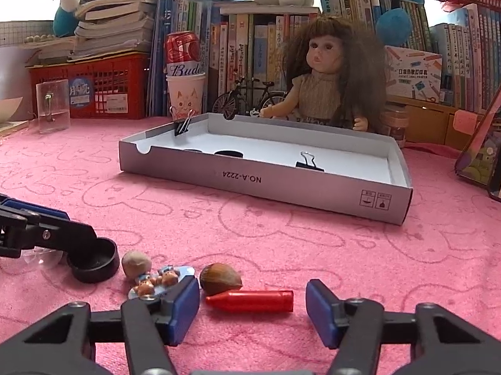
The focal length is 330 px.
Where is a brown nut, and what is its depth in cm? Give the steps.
Location: (216, 278)
Opposite edges: (216, 263), (223, 292)
Size in the image = sqrt((223 - 216)^2 + (292 - 263)^2) = 30 px
Actual size ≈ 1.6 cm
Depth = focal length * actual size / size in the image = 330 * 1.6 / 30 = 17.6 cm
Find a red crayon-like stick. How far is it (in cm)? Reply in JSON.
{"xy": [236, 300], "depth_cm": 16.4}
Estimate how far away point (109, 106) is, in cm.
68.2
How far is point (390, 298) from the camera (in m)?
0.18
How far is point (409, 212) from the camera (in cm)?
29.4
